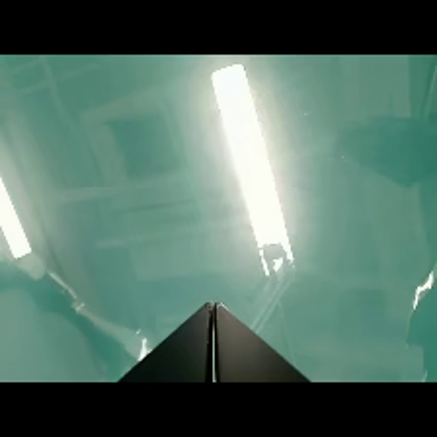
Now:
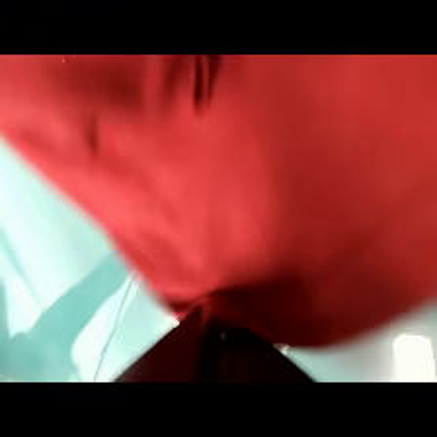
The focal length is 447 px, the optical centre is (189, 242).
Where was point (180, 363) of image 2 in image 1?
on the gripper
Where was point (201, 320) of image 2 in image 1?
on the gripper
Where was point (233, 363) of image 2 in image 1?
on the gripper
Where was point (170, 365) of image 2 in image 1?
on the gripper
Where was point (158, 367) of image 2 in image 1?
on the gripper
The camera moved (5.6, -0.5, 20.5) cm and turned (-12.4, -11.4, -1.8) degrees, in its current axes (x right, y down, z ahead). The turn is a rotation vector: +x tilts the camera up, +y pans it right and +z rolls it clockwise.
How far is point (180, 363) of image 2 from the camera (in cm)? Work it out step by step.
Match in image 1: it moves with the camera, so can't triangulate
Depth ≈ 11.5 cm
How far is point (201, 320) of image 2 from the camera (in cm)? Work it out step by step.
Match in image 1: it moves with the camera, so can't triangulate
Depth ≈ 14.6 cm
